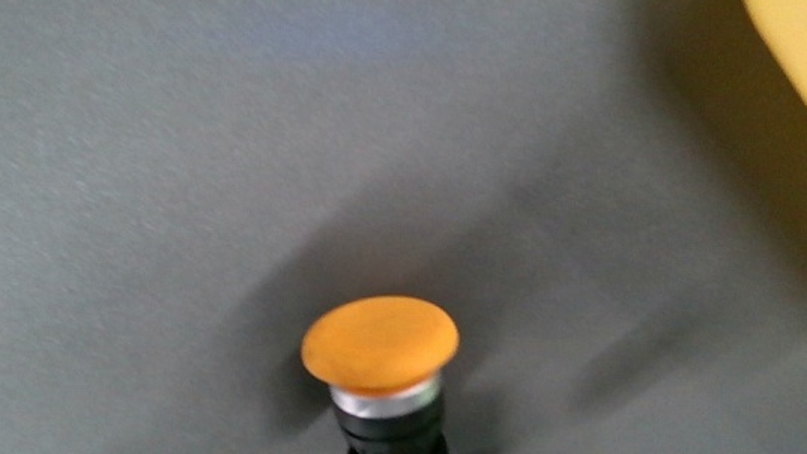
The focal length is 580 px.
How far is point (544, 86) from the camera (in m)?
0.140
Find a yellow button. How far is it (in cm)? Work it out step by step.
Location: (374, 346)
Endpoints: (302, 345), (457, 345)
Apparent size = 457 − 302 = 155 px
Physical size ≈ 3.7 cm
Distance from the camera = focal length × physical size / apparent size = 580 × 3.7 / 155 = 13.8 cm
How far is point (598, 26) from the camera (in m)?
0.134
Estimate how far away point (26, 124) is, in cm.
13.6
